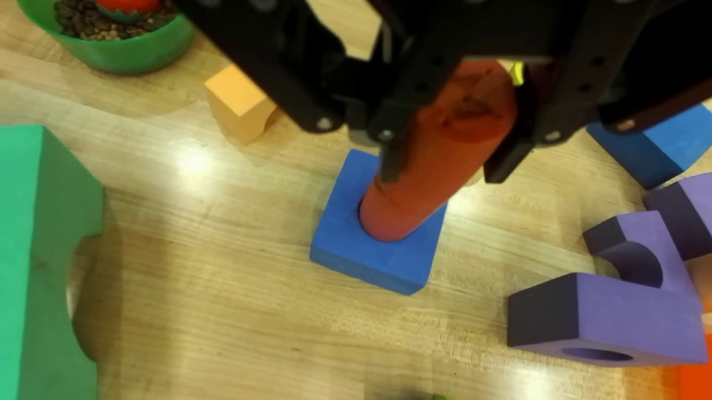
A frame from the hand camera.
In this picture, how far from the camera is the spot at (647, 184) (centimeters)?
38.7cm
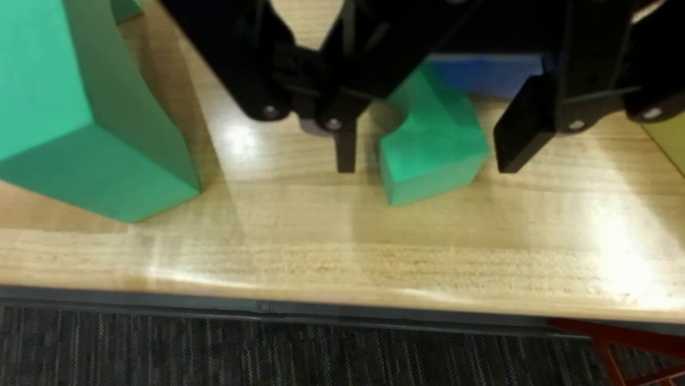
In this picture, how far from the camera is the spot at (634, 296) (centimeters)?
18.7cm
